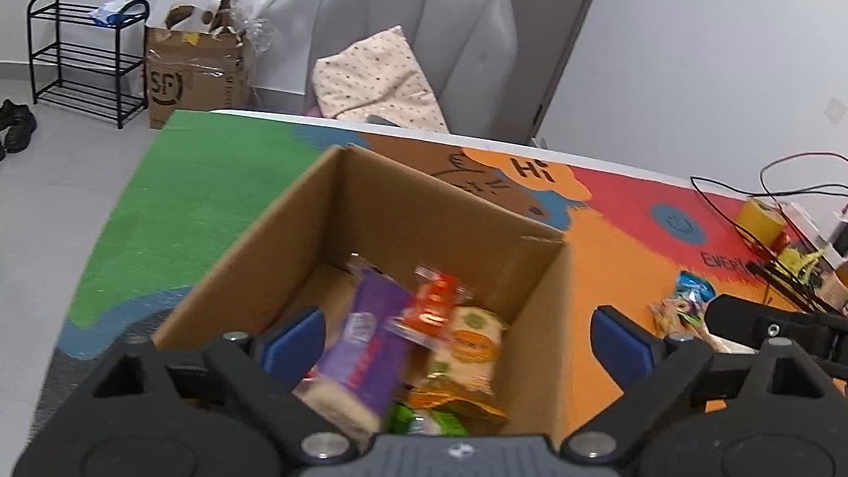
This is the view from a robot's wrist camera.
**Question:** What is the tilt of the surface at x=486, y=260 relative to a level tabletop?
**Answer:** About 87°

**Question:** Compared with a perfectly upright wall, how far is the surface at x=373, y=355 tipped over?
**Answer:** About 70°

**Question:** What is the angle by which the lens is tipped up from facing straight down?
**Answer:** About 52°

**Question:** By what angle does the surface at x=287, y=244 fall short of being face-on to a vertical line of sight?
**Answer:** About 90°

